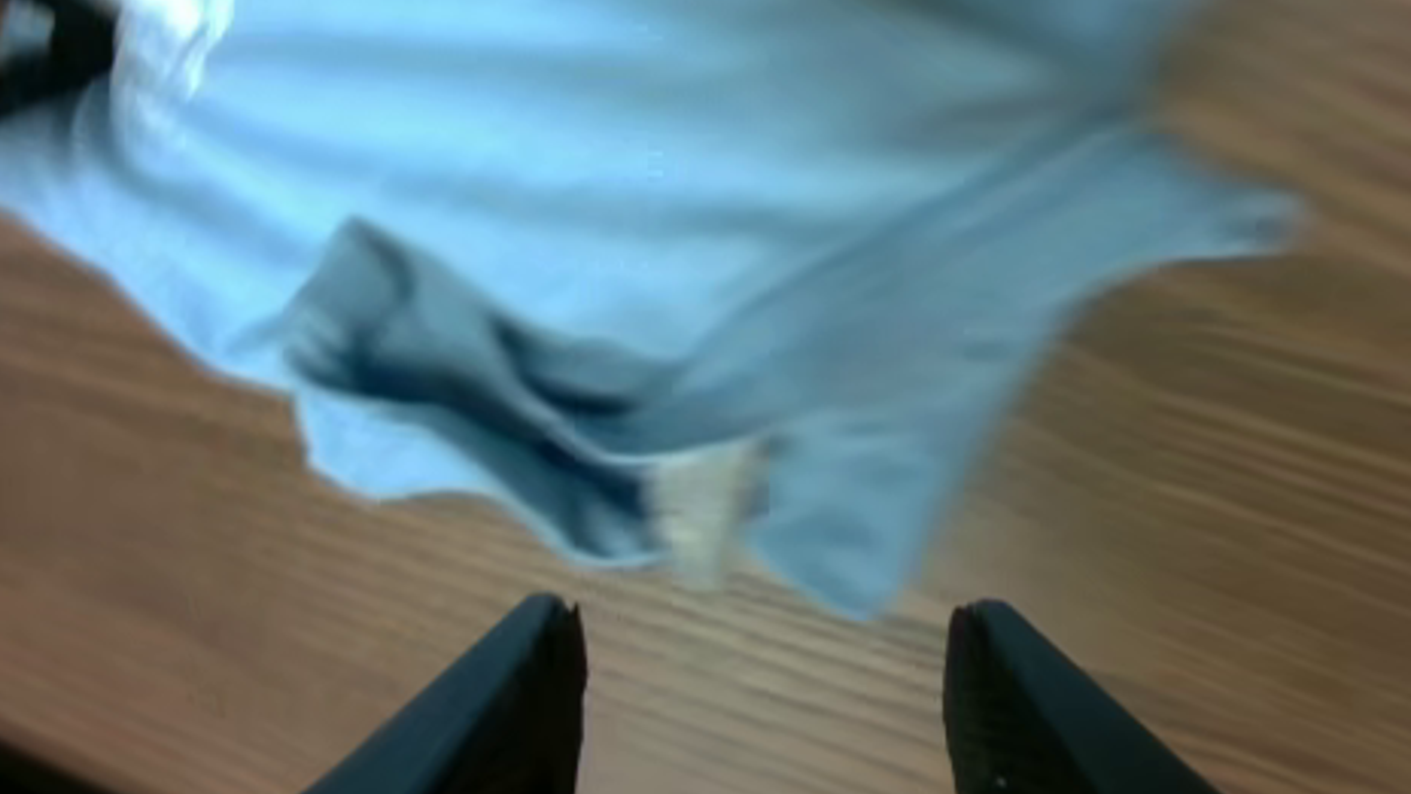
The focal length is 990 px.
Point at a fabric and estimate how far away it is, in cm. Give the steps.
Pixel: (618, 153)
Edge pixels: (81, 98), (1288, 222)
Size in pixels = √((1288 − 81)² + (222 − 98)²) = 1213 px
Actual size ≈ 26.7 cm
Depth = focal length × actual size ÷ size in pixels = 990 × 26.7 ÷ 1213 = 21.8 cm
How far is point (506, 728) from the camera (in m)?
0.071
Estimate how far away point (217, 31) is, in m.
0.214
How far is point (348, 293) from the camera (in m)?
0.219
